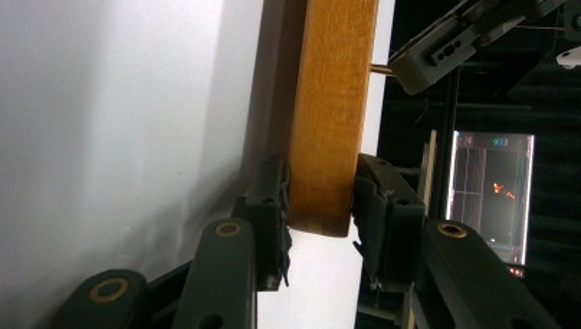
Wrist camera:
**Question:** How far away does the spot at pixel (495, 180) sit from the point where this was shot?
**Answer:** 5.8 feet.

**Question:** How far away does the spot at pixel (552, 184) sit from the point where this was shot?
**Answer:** 6.0 feet.

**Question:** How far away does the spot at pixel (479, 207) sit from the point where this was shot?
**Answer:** 5.9 feet.

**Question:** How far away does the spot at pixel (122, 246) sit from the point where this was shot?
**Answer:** 0.2 feet.

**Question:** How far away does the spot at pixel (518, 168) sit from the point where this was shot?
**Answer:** 5.8 feet.

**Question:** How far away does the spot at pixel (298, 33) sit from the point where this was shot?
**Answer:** 0.4 feet.

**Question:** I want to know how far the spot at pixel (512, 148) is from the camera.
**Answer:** 5.8 feet.

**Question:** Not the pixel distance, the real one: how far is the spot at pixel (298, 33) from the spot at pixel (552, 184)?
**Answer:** 7.6 feet.

